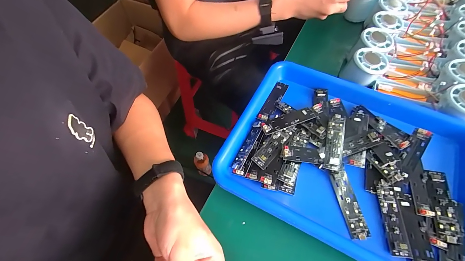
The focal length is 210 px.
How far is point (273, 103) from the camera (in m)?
0.36
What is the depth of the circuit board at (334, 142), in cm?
31.6
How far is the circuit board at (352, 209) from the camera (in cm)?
28.5
